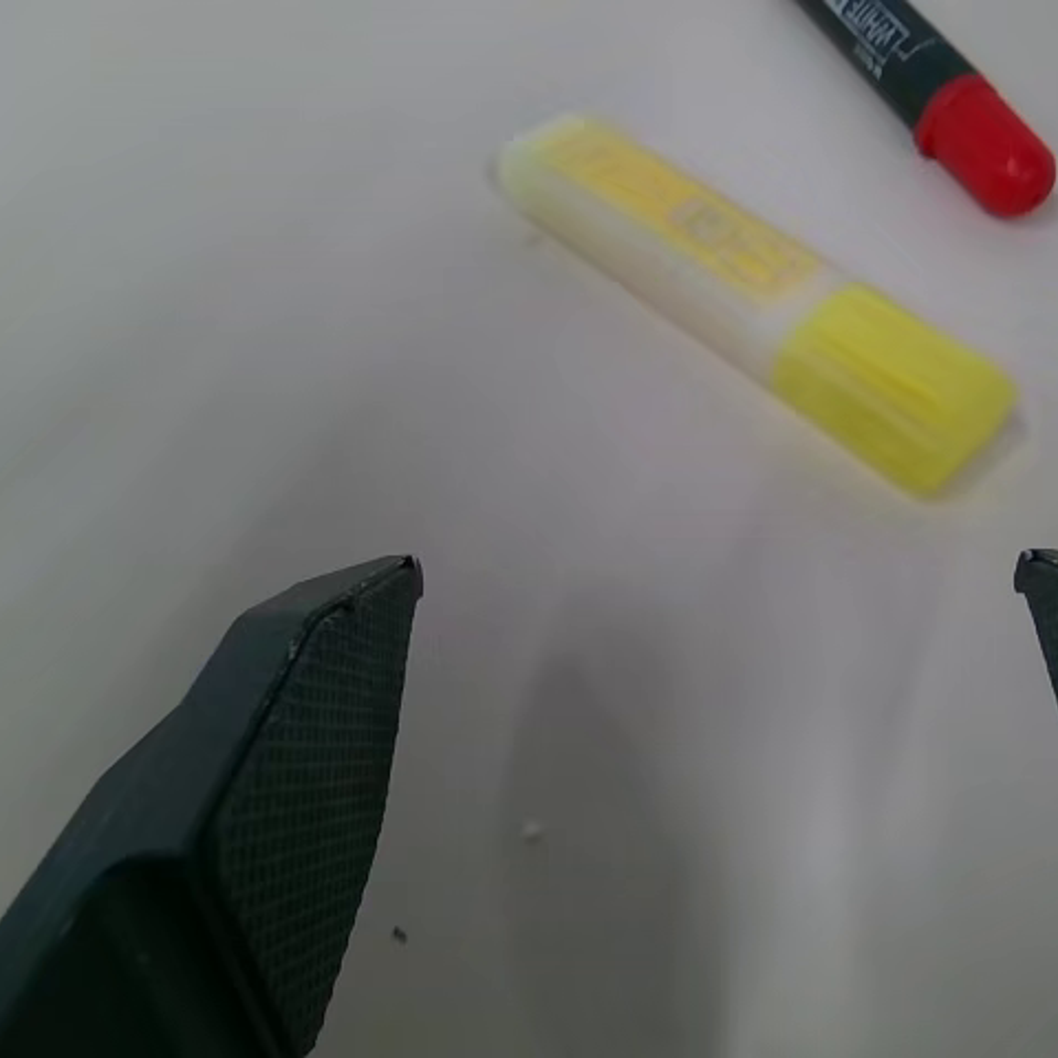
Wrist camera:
Planning a pinch grasp: is the highlighter narrower than the 5cm finger gap? Return a boolean.
true

distance camera the highlighter
A rough figure will do. Use a full sentence.
From the look of it, the highlighter is 16cm from the camera.

The highlighter length? A rough figure will do. Use a full sentence.
Measured end to end, the highlighter is approximately 11cm.

